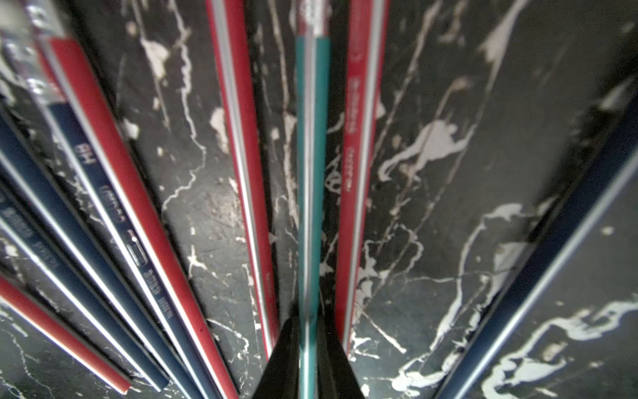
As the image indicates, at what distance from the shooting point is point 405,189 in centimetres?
6.2

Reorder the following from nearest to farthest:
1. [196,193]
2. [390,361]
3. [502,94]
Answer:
[502,94]
[196,193]
[390,361]

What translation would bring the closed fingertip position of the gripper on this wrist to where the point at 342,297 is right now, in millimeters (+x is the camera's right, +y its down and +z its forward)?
(11, -20, -17)

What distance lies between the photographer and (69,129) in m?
0.059

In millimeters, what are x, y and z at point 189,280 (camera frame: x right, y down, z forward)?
(-47, 29, 89)

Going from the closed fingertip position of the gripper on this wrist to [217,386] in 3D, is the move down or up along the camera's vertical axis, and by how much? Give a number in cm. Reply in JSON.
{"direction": "down", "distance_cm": 4.0}

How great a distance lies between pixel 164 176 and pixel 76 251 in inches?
1.96

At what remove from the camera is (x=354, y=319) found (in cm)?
9.0

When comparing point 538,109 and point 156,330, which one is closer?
point 538,109

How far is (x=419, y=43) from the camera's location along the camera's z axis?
4.7 centimetres

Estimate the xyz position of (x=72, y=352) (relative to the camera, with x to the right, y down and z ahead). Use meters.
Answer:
(-0.128, 0.075, 0.120)

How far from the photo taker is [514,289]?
7.0cm

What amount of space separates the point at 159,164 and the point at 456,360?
0.134 metres

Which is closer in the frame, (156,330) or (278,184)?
(278,184)

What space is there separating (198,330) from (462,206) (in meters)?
0.111

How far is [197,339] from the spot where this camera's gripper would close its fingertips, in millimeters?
51

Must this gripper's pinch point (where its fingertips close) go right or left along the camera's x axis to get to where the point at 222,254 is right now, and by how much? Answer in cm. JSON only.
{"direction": "left", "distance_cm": 3.2}

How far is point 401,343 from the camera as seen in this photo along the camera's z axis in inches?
3.72

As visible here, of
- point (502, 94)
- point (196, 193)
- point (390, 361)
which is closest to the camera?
point (502, 94)

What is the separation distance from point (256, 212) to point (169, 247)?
3.9 cm

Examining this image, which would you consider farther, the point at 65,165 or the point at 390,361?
the point at 390,361

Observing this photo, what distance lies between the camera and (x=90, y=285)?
0.097m

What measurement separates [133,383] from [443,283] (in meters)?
0.188

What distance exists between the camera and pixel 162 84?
0.055 meters

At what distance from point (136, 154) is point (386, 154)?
0.071 metres

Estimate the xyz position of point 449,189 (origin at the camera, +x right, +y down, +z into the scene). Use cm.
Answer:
(3.8, -0.3, 6.1)

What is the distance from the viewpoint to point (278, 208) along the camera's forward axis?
0.069m
